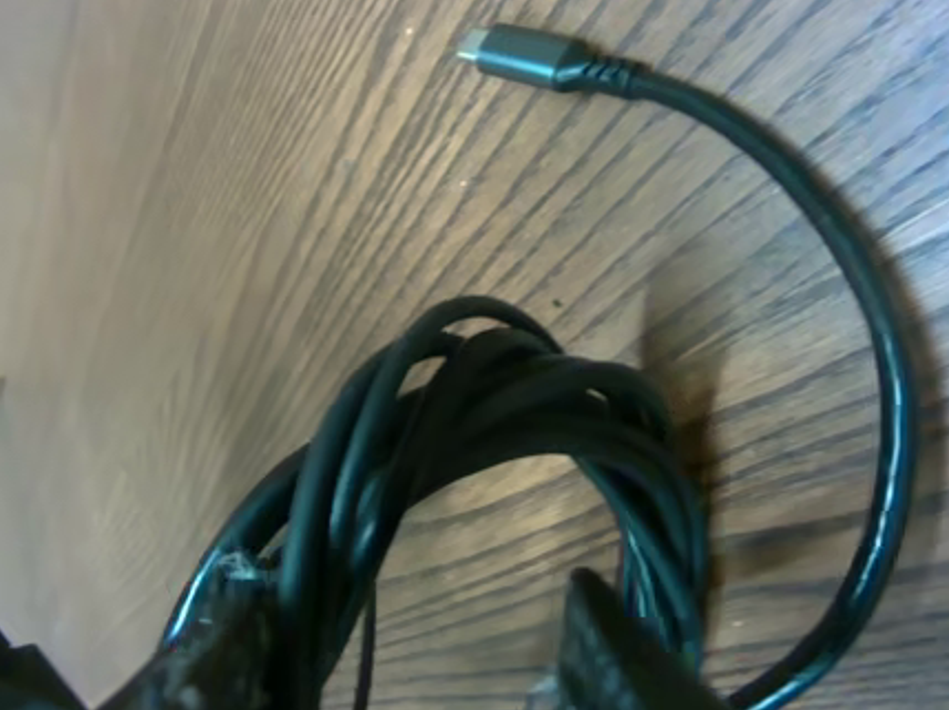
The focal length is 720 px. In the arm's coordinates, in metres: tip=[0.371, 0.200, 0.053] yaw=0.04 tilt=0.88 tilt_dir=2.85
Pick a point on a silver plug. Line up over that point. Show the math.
Silver plug: at (512, 51)
Going straight down, the gripper lands at: (638, 511)
Gap right in the image ≈ -0.044 m
Gap up in the image ≈ 0.084 m
Image right, in the arm's axes = (cos(yaw), sin(yaw)) = (cos(0.04), sin(0.04)) = (0.999, 0.040)
Image up, in the arm's axes = (-sin(yaw), cos(yaw)) = (-0.040, 0.999)
Move = gap right × image right + gap up × image up = -0.044 × (0.999, 0.040) + 0.084 × (-0.040, 0.999) = (-0.047, 0.082) m
New position = tip + move = (0.371, 0.200) + (-0.047, 0.082) = (0.324, 0.282) m
Length of the move = √((-0.047)² + 0.082²) = 0.095 m
Lined up before the move (within 0.02 m)? 0.095 ≥ 0.02, so no
